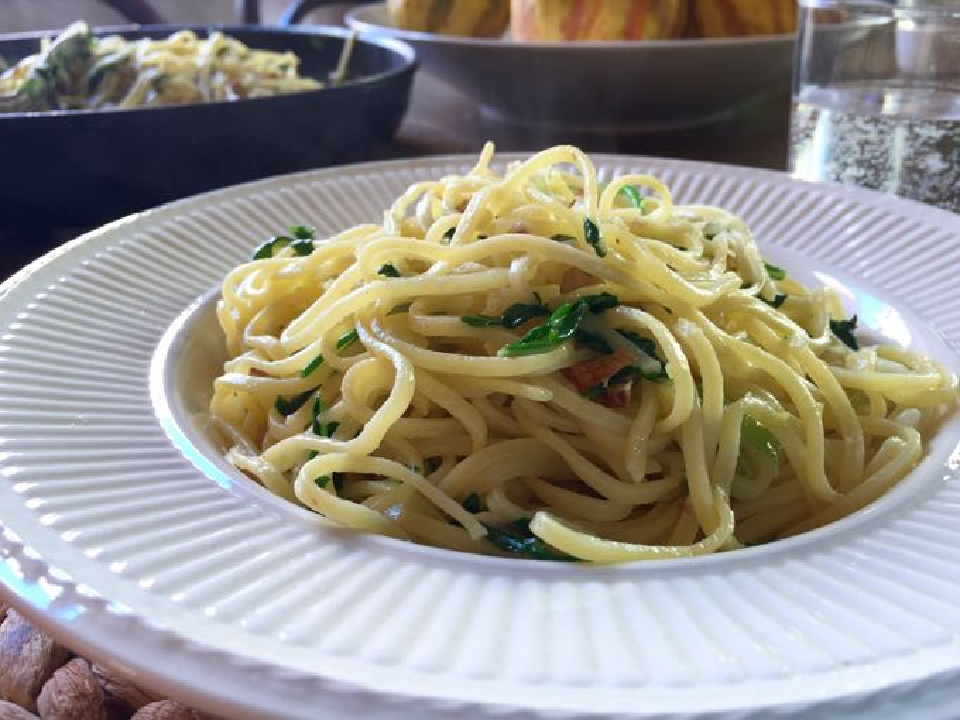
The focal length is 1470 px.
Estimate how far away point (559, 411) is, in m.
0.314
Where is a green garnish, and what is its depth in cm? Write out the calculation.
Location: (559, 326)
Edges: (500, 356), (614, 295)
Span in the image = √((614 - 500)² + (356 - 295)²) = 129 px
True span ≈ 2.7 cm
Distance = focal length · true span / span in the image = 1470 · 2.7 / 129 = 30.8 cm
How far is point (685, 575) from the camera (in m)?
0.261
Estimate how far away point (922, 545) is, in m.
0.270
